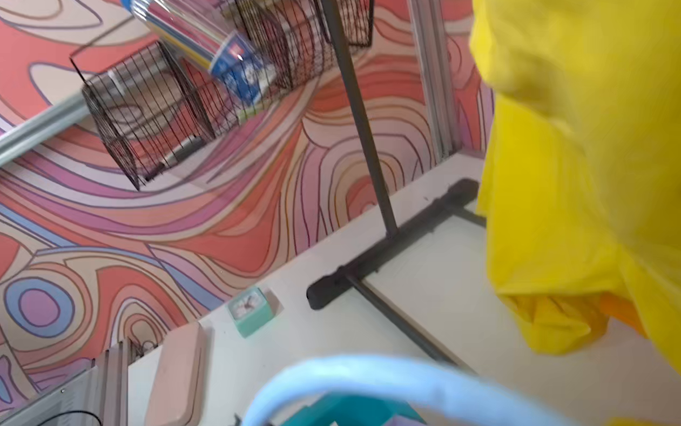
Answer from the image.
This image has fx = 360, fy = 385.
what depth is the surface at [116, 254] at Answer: 55.8 cm
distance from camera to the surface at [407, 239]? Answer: 58.7 cm
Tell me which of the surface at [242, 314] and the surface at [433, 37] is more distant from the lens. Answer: the surface at [433, 37]
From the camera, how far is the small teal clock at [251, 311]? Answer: 53.2 cm
